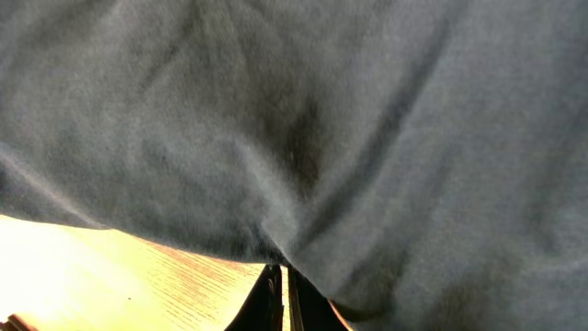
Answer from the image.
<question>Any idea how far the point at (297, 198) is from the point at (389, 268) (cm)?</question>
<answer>3.7 cm</answer>
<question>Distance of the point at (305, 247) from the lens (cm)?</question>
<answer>10.3 cm</answer>
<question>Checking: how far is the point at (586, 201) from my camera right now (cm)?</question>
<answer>6.9 cm</answer>
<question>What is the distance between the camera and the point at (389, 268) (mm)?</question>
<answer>94 mm</answer>
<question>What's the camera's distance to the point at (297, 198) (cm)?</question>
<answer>10.4 cm</answer>
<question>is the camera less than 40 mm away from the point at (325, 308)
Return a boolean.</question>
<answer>false</answer>
